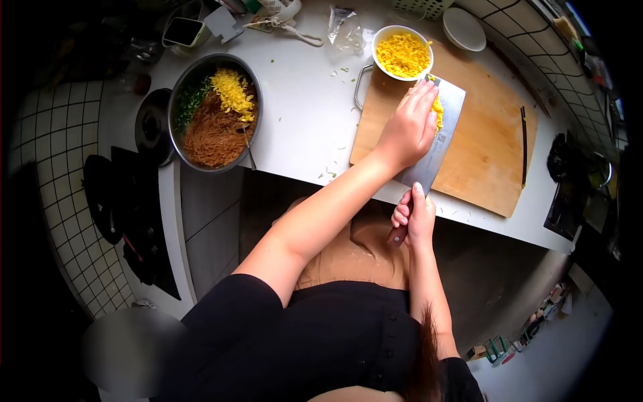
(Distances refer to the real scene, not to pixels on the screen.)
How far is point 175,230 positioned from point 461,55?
1.02 metres

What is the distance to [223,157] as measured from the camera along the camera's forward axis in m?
0.44

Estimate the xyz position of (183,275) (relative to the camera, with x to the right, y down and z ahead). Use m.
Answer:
(-0.557, 0.317, 0.673)

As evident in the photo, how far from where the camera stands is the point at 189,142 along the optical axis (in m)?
0.44

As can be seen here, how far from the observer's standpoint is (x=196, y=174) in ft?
2.19

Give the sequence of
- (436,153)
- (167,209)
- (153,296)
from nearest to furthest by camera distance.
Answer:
(436,153), (167,209), (153,296)

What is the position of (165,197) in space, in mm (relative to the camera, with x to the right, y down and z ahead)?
(-523, -4, 562)

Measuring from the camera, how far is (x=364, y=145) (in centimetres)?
44.2

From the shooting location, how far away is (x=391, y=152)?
283mm

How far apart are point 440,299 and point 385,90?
1.462 ft

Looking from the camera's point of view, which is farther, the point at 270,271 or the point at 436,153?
the point at 436,153

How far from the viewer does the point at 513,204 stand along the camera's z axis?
16.31 inches

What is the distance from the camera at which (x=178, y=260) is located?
649 millimetres

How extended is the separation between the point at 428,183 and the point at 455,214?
25.4cm

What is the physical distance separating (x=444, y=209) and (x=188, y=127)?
724 millimetres

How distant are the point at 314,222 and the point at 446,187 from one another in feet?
1.16

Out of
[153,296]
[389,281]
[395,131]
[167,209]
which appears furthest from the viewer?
[153,296]

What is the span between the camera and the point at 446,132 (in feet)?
0.94

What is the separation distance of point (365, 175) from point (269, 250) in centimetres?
17.7

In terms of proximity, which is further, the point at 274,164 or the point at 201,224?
the point at 201,224

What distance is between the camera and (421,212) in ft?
1.07

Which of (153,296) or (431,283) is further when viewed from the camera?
(153,296)

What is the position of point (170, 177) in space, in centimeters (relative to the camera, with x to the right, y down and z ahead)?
(-47.2, -6.8, 53.4)
